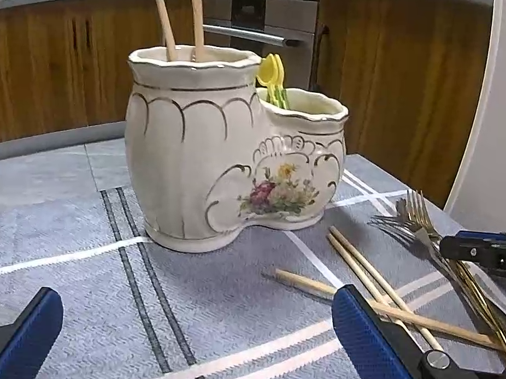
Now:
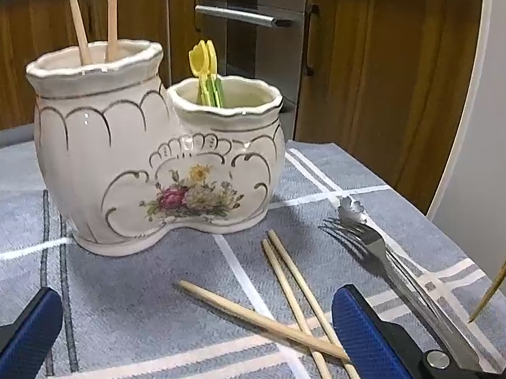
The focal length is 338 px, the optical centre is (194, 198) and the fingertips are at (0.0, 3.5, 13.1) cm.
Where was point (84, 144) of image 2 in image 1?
[201, 136]
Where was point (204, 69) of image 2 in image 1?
[273, 79]
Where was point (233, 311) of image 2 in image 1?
[329, 292]
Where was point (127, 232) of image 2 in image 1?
[218, 227]
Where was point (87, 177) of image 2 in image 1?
[198, 170]
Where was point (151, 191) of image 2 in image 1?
[249, 186]
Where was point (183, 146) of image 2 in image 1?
[275, 145]
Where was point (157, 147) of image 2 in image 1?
[258, 145]
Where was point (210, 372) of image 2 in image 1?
[320, 346]
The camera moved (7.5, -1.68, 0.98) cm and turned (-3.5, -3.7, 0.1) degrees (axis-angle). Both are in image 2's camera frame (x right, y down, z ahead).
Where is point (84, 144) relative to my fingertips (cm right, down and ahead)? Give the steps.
In image 1: (201, 136)
Lens distortion: small
With the camera's turn undone = (201, 136) rotated by (3.5, 3.7, -0.1) degrees = (223, 114)
Shift in x = 223 − 84 = 139 px
Pixels from centre = 223 − 194 = 29 px
Depth = (focal length × move right − pixels from centre × move ahead) / shift = (338 × 7.5 − 29 × 0.98) / 139 = (2535 − 28.42) / 139 = 2506.58 / 139 = 18.0 cm
Right of the camera ≈ -6.2 cm
Down from the camera ≈ -3.0 cm
Offset = (right, down, depth) − fingertips = (-6.2, -3.0, 18.0) − (0.0, 3.5, 13.1) = (-6.2, -6.5, 4.9) cm
Between the fingers? no
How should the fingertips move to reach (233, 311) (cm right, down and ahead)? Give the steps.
In image 1: (329, 292)
Lens distortion: too large to triangulate
Estimated depth ≈ 18.5 cm
Right of the camera ≈ 2.3 cm
Down from the camera ≈ 6.4 cm
Offset = (right, down, depth) − fingertips = (2.3, 6.4, 18.5) − (0.0, 3.5, 13.1) = (2.3, 2.9, 5.4) cm
Between the fingers? no
